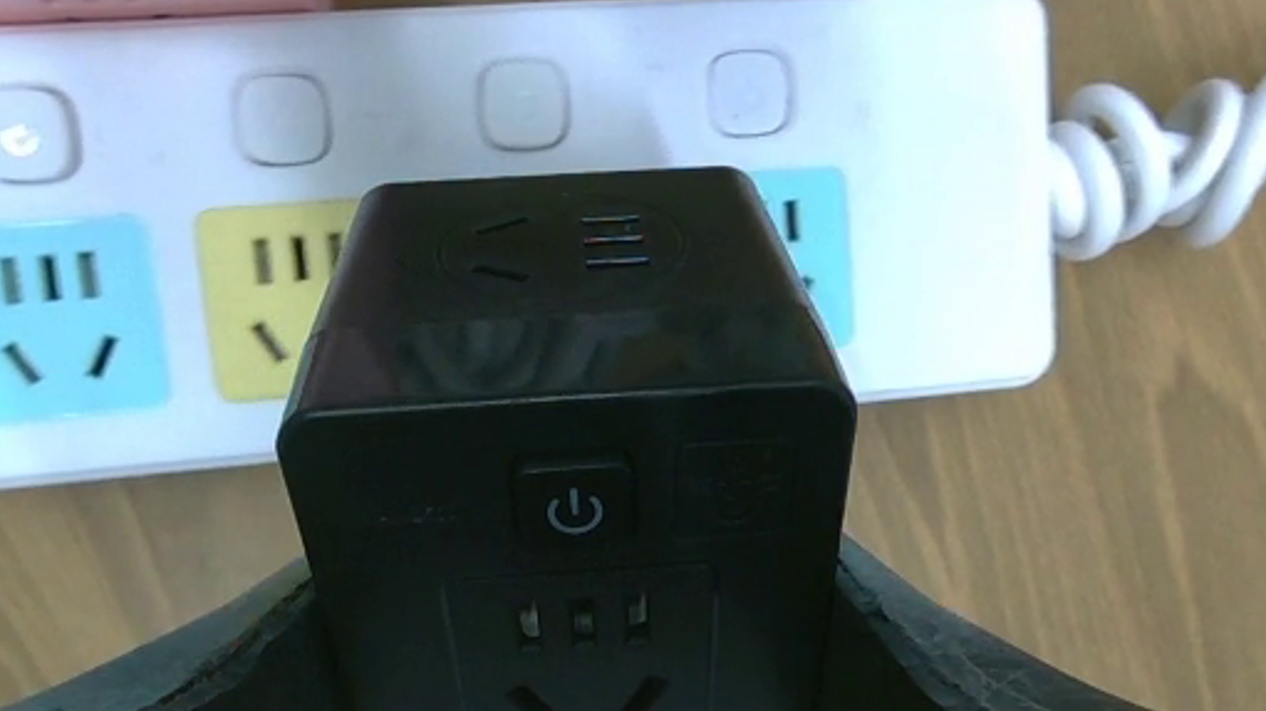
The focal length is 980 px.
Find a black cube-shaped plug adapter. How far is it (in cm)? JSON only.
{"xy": [566, 439], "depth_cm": 9.9}
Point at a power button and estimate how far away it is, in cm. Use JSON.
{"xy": [578, 501], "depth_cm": 10.3}
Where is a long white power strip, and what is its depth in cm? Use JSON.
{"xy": [87, 221], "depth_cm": 16.7}
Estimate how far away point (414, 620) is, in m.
0.112
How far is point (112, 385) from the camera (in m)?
0.171
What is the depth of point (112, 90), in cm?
16.5
